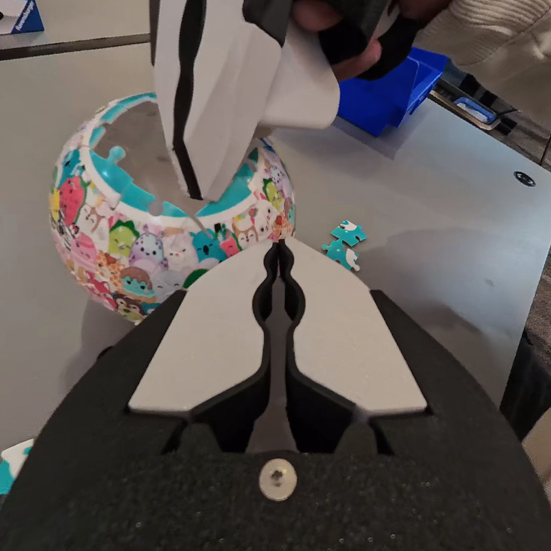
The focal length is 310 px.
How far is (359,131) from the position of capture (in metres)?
0.422

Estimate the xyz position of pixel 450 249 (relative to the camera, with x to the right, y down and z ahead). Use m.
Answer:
(0.188, -0.029, 0.326)

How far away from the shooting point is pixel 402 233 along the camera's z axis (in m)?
0.324

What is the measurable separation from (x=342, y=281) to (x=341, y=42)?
0.290 ft

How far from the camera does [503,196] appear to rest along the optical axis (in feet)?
1.353

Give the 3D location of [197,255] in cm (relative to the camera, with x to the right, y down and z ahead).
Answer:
(-3.1, -0.9, 12.6)

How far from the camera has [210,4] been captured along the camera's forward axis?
0.303 ft

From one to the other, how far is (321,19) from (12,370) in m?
0.231

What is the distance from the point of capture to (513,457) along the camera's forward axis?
5.6cm

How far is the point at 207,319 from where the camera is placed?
8.5cm

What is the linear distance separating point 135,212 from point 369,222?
257 mm

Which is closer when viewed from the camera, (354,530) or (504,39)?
(354,530)

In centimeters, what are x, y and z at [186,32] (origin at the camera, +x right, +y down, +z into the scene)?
(-3.2, -8.7, 10.8)

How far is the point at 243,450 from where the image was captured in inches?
7.34

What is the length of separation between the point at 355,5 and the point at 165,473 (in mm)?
126

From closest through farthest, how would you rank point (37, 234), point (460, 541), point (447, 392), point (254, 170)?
point (460, 541), point (447, 392), point (254, 170), point (37, 234)

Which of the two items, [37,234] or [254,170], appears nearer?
[254,170]

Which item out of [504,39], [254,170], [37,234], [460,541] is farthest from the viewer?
[37,234]

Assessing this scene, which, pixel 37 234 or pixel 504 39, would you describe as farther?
pixel 37 234

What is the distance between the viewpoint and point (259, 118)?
101 mm

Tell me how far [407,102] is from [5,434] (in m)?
0.466

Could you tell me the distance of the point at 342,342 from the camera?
0.078 m

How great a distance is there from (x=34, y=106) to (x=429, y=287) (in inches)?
16.66
